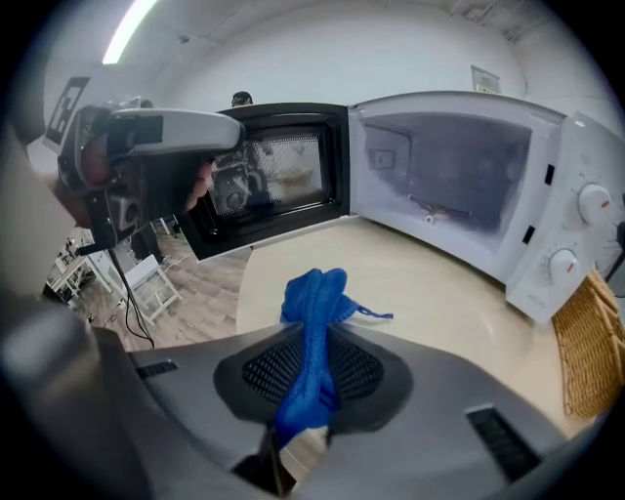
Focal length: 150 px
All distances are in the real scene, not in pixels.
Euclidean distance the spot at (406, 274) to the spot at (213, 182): 346 mm
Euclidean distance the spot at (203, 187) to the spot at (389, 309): 241 mm
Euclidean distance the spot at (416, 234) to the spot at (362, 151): 201 mm
